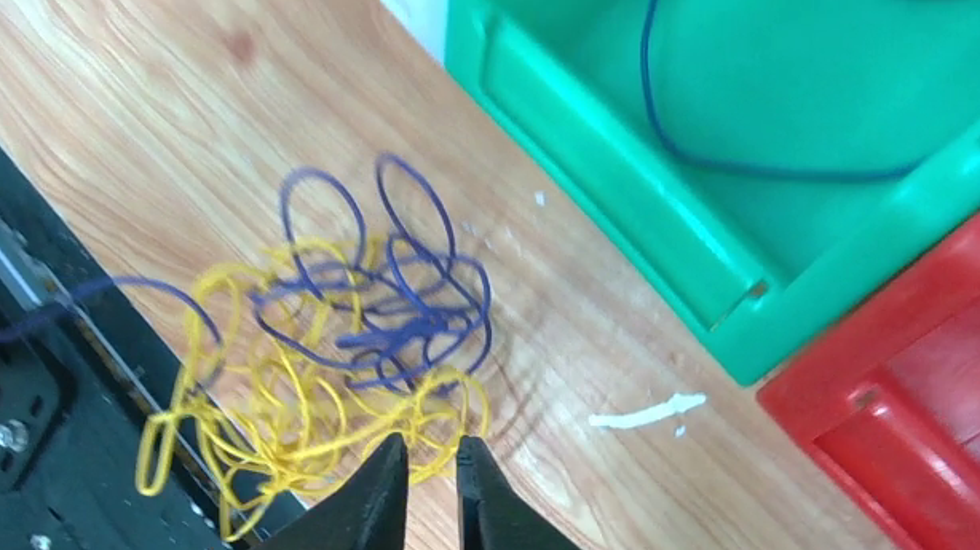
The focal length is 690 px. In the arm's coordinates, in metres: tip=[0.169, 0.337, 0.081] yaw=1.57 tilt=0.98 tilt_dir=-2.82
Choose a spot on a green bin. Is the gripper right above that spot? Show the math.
Green bin: at (913, 88)
Where the gripper would land: (543, 435)
Error right in the picture ≈ 0.099 m
Error up in the picture ≈ 0.088 m
Picture right, in the arm's axes = (cos(yaw), sin(yaw)) = (cos(1.57), sin(1.57)) = (0.001, 1.000)
Picture up, in the arm's axes = (-sin(yaw), cos(yaw)) = (-1.000, 0.001)
Move = error right × picture right + error up × picture up = 0.099 × (0.001, 1.000) + 0.088 × (-1.000, 0.001) = (-0.088, 0.099) m
Target = tip + move = (0.169, 0.337) + (-0.088, 0.099) = (0.081, 0.436) m
Length of the move = √((-0.088)² + 0.099²) = 0.132 m
Lined up (within 0.02 m)? 0.132 ≥ 0.02, so no
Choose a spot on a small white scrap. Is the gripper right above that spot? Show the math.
Small white scrap: at (679, 404)
Where the gripper would land: (543, 435)
Error right in the picture ≈ 0.041 m
Error up in the picture ≈ 0.010 m
Picture right, in the arm's axes = (cos(yaw), sin(yaw)) = (cos(1.57), sin(1.57)) = (0.001, 1.000)
Picture up, in the arm's axes = (-sin(yaw), cos(yaw)) = (-1.000, 0.001)
Move = error right × picture right + error up × picture up = 0.041 × (0.001, 1.000) + 0.010 × (-1.000, 0.001) = (-0.010, 0.041) m
Target = tip + move = (0.169, 0.337) + (-0.010, 0.041) = (0.159, 0.378) m
Length of the move = √((-0.010)² + 0.041²) = 0.042 m
Lined up (within 0.02 m)? 0.042 ≥ 0.02, so no
